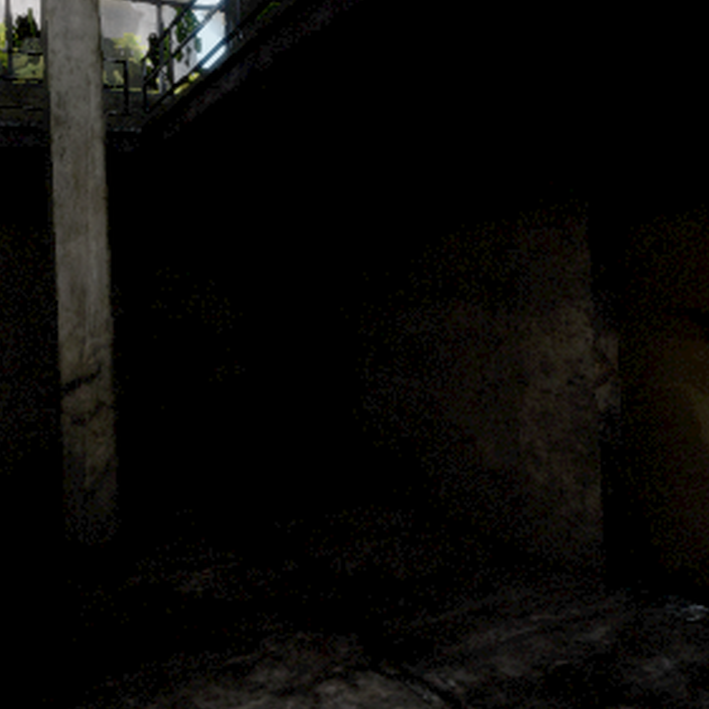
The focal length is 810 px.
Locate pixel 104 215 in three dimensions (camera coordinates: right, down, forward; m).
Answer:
(-2.30, -1.33, 7.56)

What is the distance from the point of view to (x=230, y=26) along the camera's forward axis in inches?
432

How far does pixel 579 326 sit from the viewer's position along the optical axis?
6.21 metres

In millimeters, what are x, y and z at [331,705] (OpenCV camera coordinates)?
(-109, 1942, 4846)

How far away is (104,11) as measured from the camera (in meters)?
73.4

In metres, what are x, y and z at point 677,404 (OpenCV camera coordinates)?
(2.36, 0.34, 5.82)

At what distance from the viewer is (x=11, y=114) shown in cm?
989

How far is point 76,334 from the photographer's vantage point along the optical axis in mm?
7544

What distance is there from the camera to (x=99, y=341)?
7.64 metres

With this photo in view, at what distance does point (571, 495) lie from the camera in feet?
21.4

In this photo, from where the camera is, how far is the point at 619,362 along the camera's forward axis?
244 inches

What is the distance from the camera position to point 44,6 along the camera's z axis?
733 centimetres

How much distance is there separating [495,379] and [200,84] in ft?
11.7
